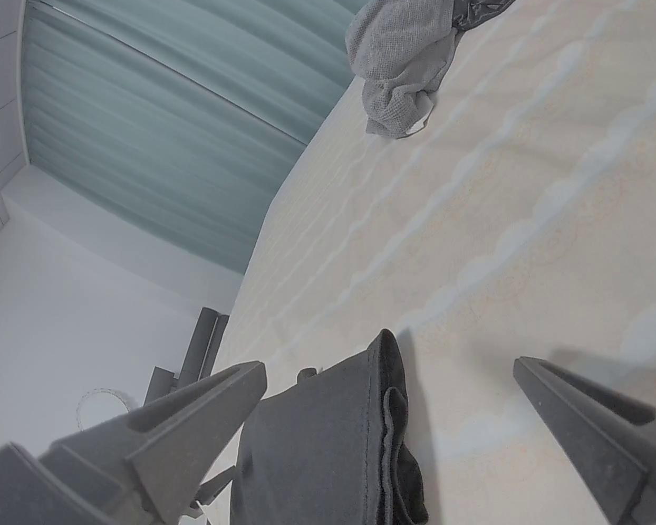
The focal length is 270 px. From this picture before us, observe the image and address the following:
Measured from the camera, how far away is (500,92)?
16.1 centimetres

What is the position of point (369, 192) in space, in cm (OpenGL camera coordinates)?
(4.9, 8.2, -31.4)

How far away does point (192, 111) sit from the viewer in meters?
1.522

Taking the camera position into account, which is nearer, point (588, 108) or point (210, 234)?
point (588, 108)

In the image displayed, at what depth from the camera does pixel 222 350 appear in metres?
0.966

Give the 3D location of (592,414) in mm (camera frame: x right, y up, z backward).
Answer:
(60, -40, -42)

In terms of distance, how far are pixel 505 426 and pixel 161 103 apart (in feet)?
6.905

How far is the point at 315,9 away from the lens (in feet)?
3.349

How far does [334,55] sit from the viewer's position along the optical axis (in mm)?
1189

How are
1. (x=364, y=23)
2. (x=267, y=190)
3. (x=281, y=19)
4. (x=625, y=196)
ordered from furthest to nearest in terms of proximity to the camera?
(x=267, y=190)
(x=281, y=19)
(x=364, y=23)
(x=625, y=196)

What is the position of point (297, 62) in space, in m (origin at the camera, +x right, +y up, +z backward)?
(-0.203, 1.046, -1.243)

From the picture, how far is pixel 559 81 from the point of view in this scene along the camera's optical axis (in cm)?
10.9

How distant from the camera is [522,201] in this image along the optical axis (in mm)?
120

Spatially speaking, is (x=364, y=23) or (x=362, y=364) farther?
(x=364, y=23)

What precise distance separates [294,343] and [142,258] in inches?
102.52

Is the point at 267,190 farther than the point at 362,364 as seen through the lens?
Yes

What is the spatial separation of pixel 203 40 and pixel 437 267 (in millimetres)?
1752

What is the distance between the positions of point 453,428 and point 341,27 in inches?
61.47

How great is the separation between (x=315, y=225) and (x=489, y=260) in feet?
1.218

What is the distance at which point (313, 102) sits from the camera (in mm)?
1404

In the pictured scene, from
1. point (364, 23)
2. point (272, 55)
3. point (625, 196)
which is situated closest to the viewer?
point (625, 196)

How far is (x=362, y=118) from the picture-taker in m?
0.521

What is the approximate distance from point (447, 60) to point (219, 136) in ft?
5.678
